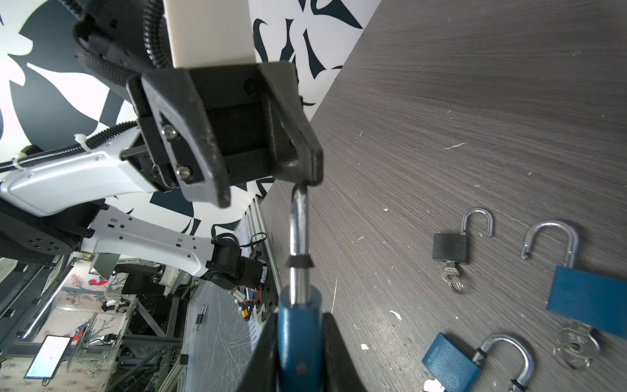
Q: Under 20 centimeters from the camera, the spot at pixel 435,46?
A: no
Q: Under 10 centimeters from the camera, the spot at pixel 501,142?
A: no
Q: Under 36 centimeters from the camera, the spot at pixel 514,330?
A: yes
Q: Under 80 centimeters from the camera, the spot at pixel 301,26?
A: yes
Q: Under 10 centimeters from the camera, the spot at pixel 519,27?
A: no
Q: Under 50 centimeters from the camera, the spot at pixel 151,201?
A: no
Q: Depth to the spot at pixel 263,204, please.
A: approximately 71.1 centimeters
